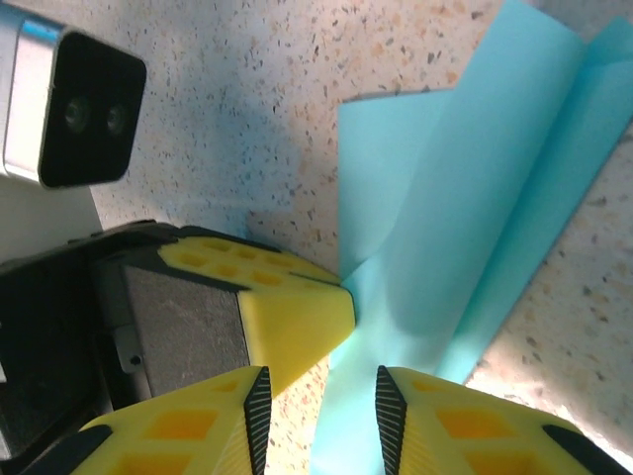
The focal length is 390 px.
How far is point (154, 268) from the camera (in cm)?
10.7
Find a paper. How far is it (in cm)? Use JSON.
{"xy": [462, 180], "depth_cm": 9.7}
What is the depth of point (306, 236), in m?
0.147
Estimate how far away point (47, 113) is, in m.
0.099
